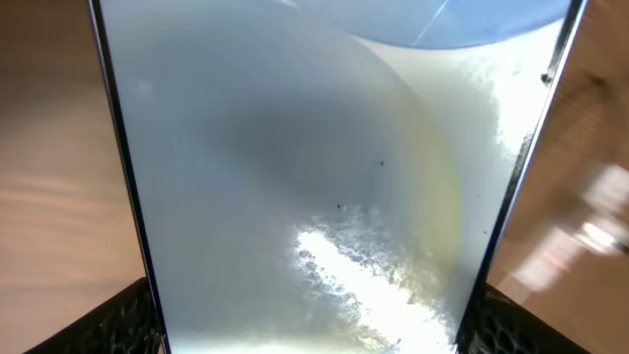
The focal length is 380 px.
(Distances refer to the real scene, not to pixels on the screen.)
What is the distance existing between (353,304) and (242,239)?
1.16 inches

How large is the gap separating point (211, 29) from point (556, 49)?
5.7cm

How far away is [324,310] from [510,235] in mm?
441

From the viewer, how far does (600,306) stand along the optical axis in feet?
2.531

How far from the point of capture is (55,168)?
179 millimetres

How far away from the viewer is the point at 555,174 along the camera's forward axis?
1.349 ft

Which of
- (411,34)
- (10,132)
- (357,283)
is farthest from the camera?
(10,132)

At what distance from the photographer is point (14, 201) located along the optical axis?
18.0 cm

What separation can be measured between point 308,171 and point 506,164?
38 millimetres

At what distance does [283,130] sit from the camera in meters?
0.069

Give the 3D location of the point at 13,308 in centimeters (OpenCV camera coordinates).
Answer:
(-17.1, 7.5, 21.5)

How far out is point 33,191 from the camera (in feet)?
0.594

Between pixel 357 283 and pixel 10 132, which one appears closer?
pixel 357 283

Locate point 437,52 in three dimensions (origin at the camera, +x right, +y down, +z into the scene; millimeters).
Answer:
(21, -21, 62)

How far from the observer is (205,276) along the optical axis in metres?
0.082

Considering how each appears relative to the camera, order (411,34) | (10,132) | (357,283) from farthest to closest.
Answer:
(10,132) > (357,283) > (411,34)

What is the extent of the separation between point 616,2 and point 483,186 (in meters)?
0.323

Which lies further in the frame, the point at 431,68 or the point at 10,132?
the point at 10,132

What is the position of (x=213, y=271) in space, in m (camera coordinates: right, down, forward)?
(-0.022, 0.020, 0.081)

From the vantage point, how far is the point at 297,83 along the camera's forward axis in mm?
65

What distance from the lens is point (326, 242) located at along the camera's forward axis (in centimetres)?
7.9

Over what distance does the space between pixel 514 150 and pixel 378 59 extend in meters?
0.031

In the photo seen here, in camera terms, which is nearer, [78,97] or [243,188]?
[243,188]
